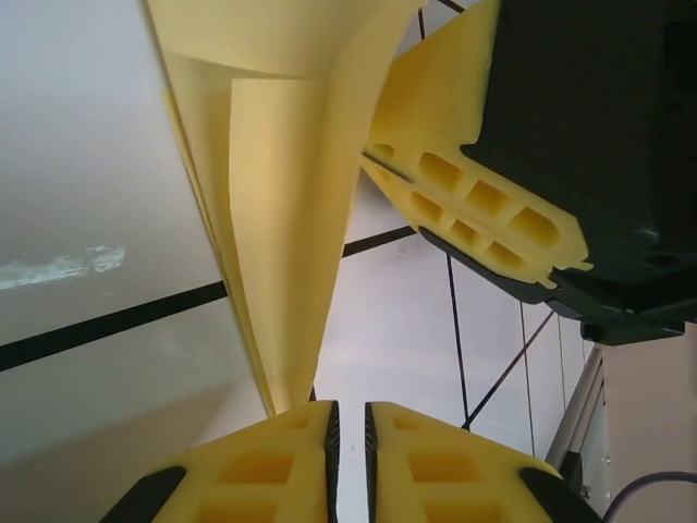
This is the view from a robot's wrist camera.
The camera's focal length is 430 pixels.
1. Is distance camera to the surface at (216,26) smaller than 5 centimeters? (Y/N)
N
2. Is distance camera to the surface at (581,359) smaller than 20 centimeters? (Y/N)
N
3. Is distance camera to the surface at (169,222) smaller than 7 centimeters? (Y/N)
N
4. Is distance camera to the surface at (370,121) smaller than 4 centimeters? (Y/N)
N
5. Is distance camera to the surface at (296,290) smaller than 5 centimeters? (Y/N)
N
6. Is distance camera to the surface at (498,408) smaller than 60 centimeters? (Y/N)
Y
